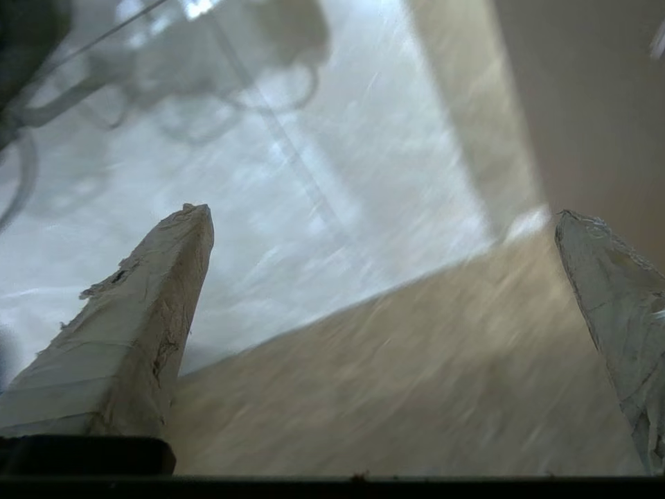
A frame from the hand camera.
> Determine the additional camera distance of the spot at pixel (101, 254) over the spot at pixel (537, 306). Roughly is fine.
approx. 121mm
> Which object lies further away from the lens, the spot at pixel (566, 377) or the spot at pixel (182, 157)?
the spot at pixel (182, 157)
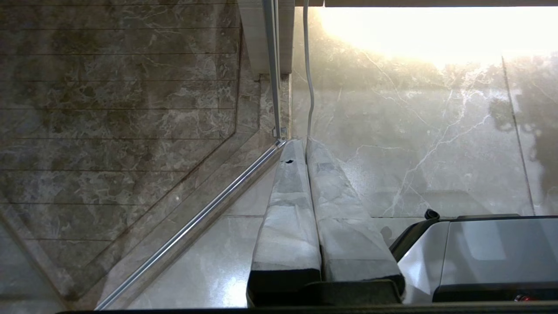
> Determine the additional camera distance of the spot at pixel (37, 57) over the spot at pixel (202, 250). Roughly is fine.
approx. 100mm
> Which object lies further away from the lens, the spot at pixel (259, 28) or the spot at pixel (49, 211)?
the spot at pixel (49, 211)
